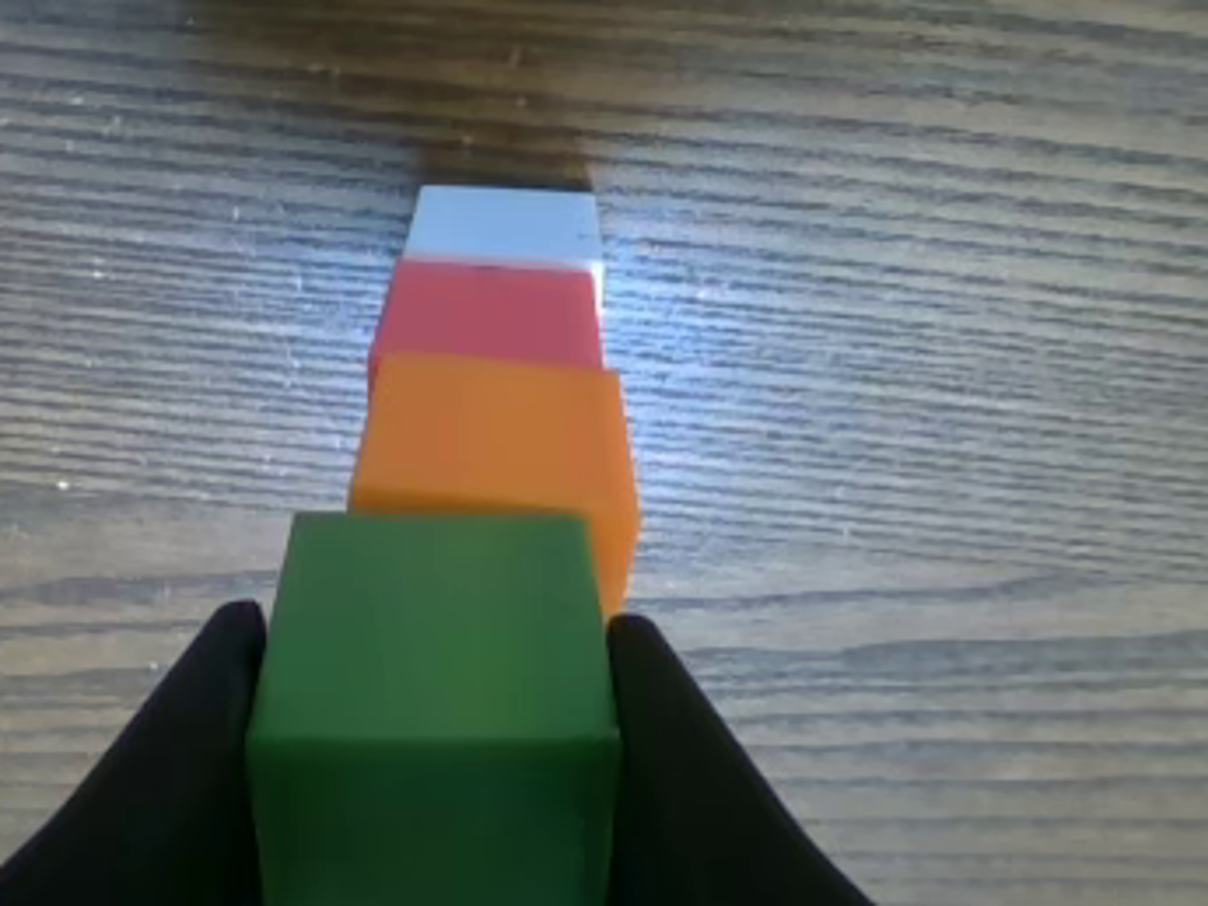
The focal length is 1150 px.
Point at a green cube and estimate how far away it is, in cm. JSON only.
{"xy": [432, 725], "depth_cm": 7.9}
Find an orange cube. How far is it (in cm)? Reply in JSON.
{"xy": [495, 432], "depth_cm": 11.2}
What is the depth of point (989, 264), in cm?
17.0
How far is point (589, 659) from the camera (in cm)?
8.5
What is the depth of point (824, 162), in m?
0.165
